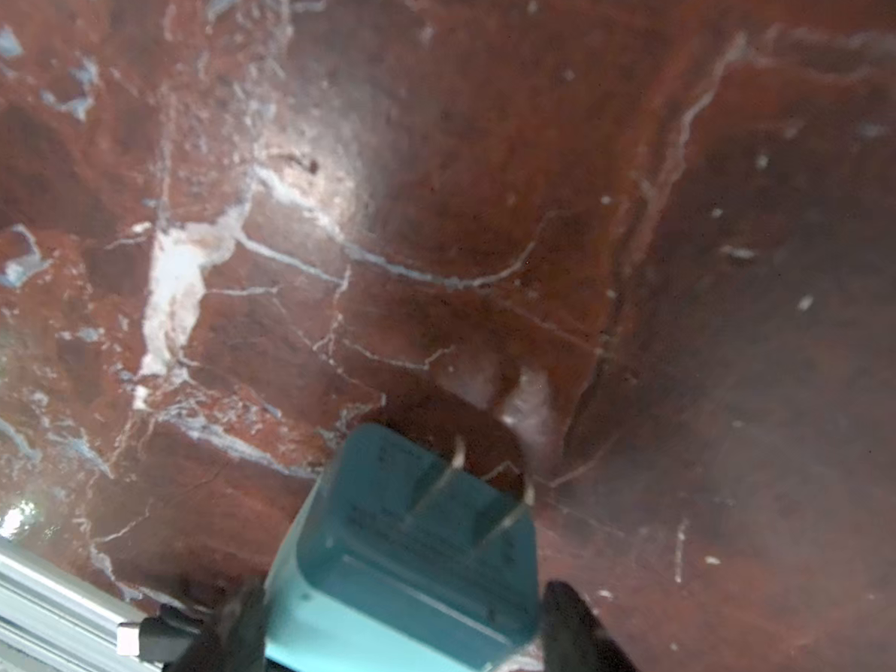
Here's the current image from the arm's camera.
Should I advise someone starting from the teal plug at x=405, y=563 to search to the left in the image for the aluminium rail at x=7, y=585? Answer: yes
For a viewer looking at a mirror reflection of this photo, which item sits on the left-hand side, the teal plug at x=405, y=563 or the aluminium rail at x=7, y=585? Answer: the teal plug
First claim: the teal plug at x=405, y=563 is closer to the camera than the aluminium rail at x=7, y=585. Second claim: the aluminium rail at x=7, y=585 is closer to the camera than the teal plug at x=405, y=563. Which should be accepted, the first claim or the second claim? Answer: the first claim
